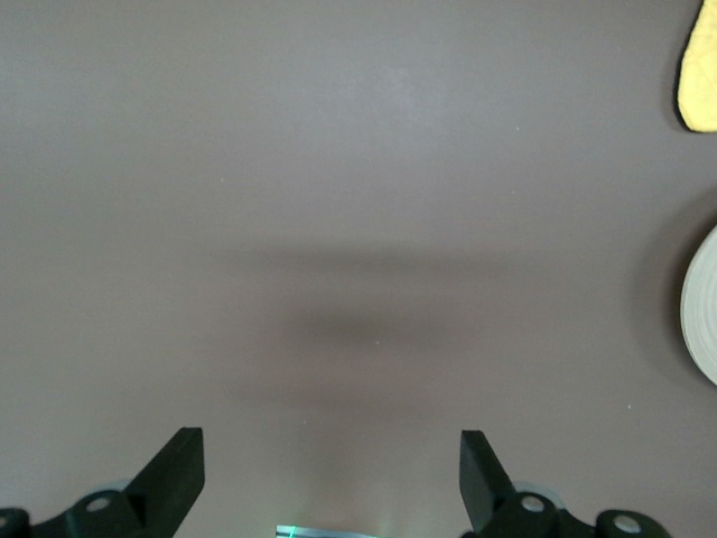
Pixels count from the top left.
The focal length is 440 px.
farther one between point <86, 318> and point <502, 488>: Point <86, 318>
estimated 3D distance, point <447, 391> to point <502, 488>: 51.7 centimetres
camera-to-point <366, 45> distance: 50.8 centimetres
point <86, 318> distance from point <502, 136>: 61.9 centimetres
